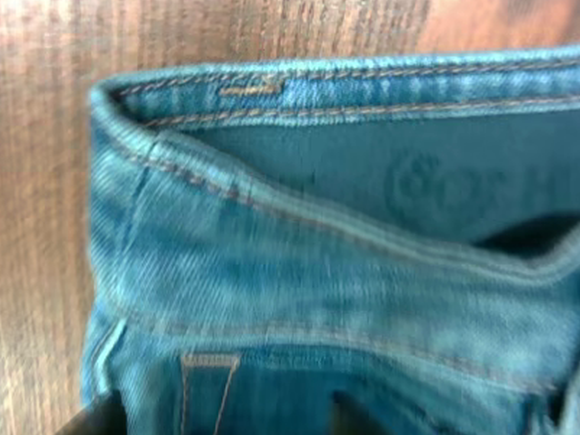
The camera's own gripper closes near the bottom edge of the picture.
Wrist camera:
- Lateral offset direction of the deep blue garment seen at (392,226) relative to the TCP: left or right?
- right
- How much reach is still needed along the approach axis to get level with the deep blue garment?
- 2.1 cm
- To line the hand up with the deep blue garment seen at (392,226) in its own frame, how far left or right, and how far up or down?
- right by 3.5 cm, then up by 3.3 cm
